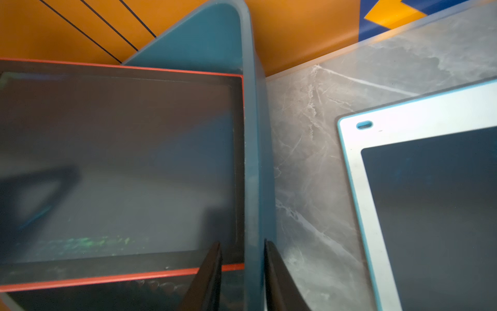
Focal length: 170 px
Required end-effector translation to the tablet at pixel [420, 146]?
Answer:
Right 4.7 inches, up 1.5 inches, forward 1.8 inches.
